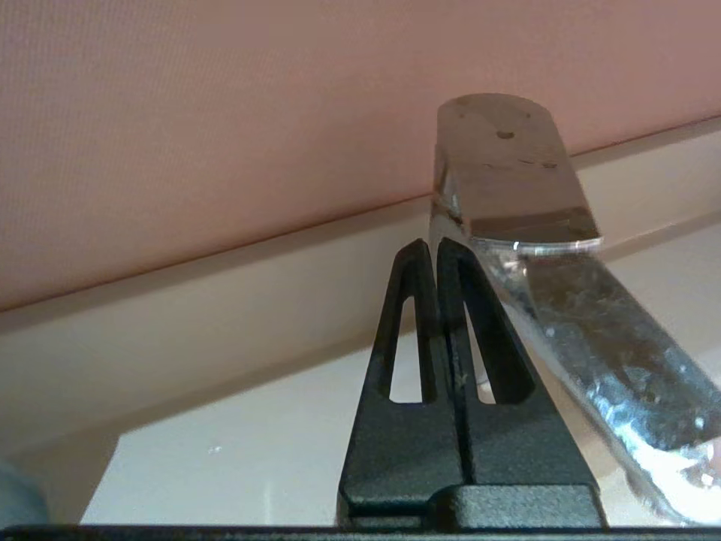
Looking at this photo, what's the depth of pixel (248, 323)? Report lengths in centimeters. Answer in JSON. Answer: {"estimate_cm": 27.0}
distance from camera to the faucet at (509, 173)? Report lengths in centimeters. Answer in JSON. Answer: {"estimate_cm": 14.7}
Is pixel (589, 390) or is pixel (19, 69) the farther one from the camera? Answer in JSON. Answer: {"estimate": "pixel (19, 69)"}
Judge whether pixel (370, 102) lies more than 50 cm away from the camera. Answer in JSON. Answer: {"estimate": false}
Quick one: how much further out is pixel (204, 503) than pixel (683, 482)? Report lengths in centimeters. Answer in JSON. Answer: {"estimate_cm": 14.4}
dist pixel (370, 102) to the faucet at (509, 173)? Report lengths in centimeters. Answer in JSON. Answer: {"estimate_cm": 9.6}
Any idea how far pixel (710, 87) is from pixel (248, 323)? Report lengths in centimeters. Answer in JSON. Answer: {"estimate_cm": 32.0}
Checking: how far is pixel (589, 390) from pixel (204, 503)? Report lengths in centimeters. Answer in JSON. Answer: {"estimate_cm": 21.2}
